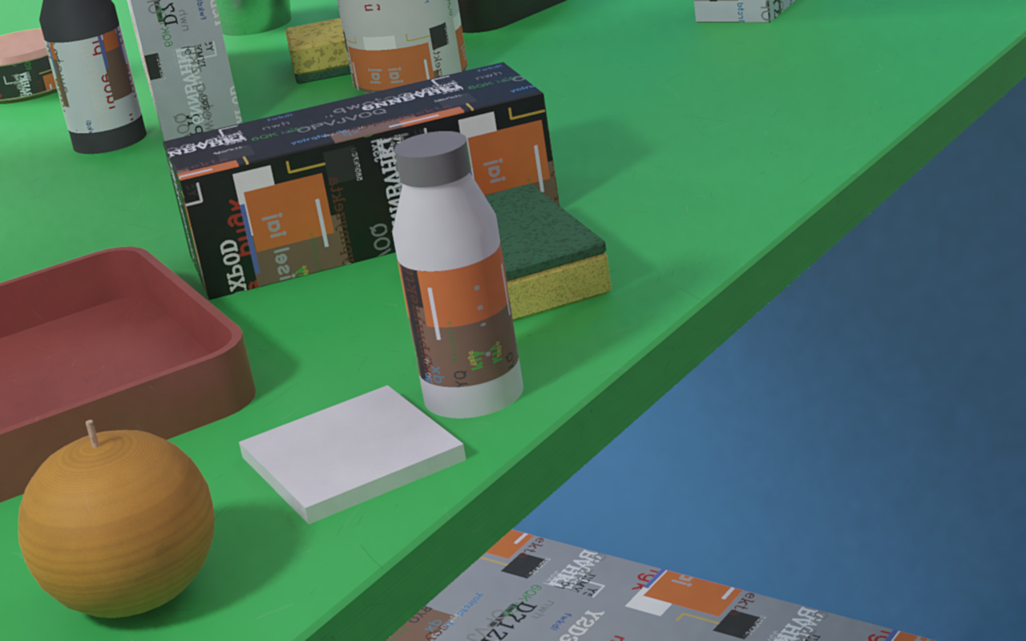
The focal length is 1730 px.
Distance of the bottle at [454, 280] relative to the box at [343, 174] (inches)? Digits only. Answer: 8
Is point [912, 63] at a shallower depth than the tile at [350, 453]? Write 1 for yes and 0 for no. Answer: 0
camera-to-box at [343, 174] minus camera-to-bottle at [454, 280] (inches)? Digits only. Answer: 7
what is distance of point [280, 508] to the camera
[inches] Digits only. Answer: 27
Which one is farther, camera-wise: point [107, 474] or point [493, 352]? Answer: point [493, 352]
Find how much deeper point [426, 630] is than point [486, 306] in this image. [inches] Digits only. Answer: 52
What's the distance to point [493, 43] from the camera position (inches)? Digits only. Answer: 49
